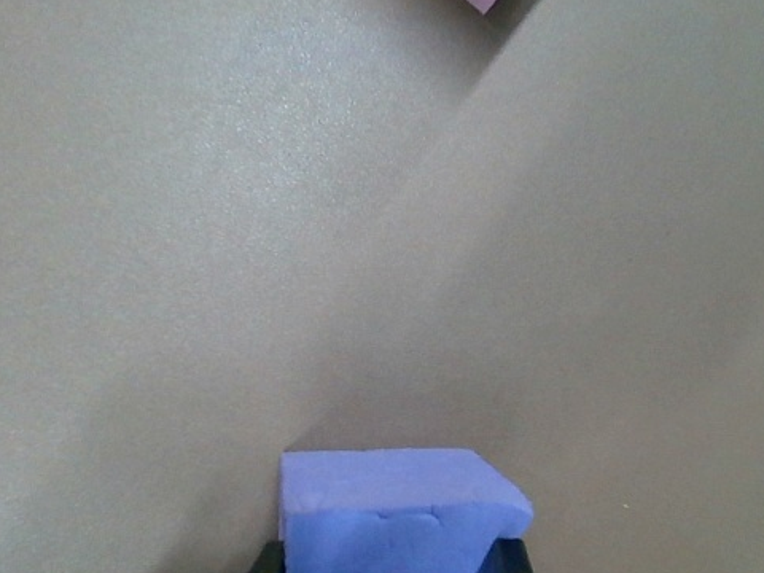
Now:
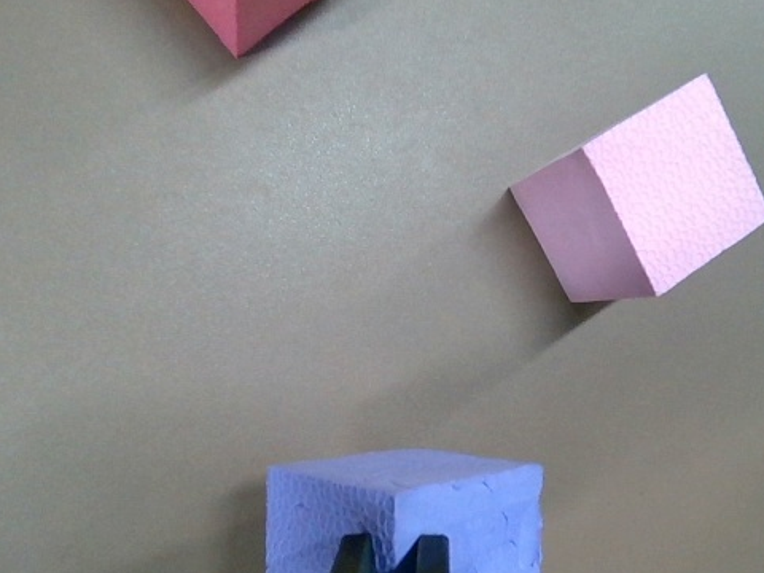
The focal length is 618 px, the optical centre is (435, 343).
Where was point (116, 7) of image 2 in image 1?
out of view
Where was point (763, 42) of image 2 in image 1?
out of view
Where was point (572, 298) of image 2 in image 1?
[480, 5]
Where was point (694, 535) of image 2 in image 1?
[755, 263]
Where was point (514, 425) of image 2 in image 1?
[469, 199]
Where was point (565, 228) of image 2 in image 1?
out of view
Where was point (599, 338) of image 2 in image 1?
[538, 50]
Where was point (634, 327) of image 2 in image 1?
[581, 19]
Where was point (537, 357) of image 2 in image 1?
[464, 102]
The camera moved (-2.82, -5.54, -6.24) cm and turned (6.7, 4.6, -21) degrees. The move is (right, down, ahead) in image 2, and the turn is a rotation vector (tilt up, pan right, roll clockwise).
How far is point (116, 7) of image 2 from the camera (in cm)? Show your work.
In image 1: out of view, so can't triangulate
Estimated depth ≈ 21.7 cm
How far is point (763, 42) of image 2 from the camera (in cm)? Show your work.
In image 1: out of view, so can't triangulate
Estimated depth ≈ 29.9 cm
